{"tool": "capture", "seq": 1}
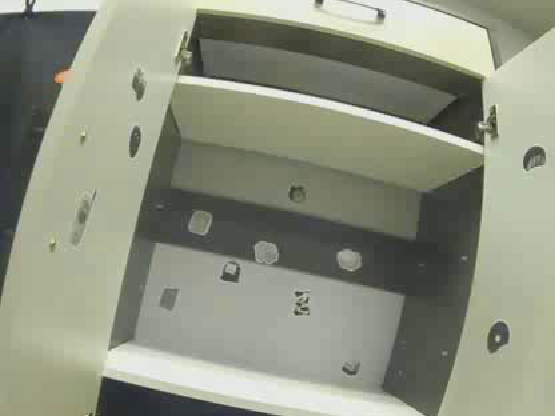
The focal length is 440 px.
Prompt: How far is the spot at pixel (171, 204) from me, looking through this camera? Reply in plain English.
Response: The spot at pixel (171, 204) sits about 80.9 cm away.

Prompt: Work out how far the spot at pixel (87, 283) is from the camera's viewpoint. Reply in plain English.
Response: 36.6 cm.

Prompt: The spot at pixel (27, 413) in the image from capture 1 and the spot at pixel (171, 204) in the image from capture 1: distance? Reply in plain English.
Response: I'd say 58.8 cm.

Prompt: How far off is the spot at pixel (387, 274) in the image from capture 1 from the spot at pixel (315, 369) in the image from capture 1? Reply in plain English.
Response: They're about 26.0 cm apart.

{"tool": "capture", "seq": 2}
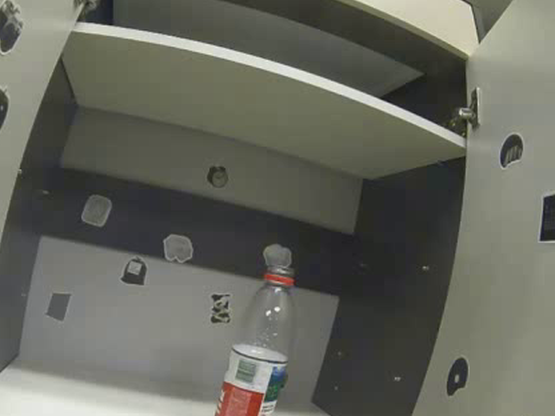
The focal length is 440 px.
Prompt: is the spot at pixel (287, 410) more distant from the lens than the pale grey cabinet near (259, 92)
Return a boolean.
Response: True

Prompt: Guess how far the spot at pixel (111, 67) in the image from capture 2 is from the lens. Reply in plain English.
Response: It's roughly 47.3 cm from the lens.

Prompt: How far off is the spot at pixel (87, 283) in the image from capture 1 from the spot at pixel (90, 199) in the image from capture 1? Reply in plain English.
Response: Around 9.5 cm, point to point.

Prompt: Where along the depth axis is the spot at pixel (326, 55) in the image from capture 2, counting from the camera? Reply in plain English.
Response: That's 66.2 cm.

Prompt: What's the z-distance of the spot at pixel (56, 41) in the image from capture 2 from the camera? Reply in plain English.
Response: Close to 33.9 cm.

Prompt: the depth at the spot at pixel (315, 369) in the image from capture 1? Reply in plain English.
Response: About 76.5 cm from the camera.

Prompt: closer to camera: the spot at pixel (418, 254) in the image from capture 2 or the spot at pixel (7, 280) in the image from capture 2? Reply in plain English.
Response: The nearer one is the spot at pixel (7, 280) in the image from capture 2.

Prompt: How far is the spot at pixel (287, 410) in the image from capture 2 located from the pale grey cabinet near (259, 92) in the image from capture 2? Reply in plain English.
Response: 51.9 cm or so.

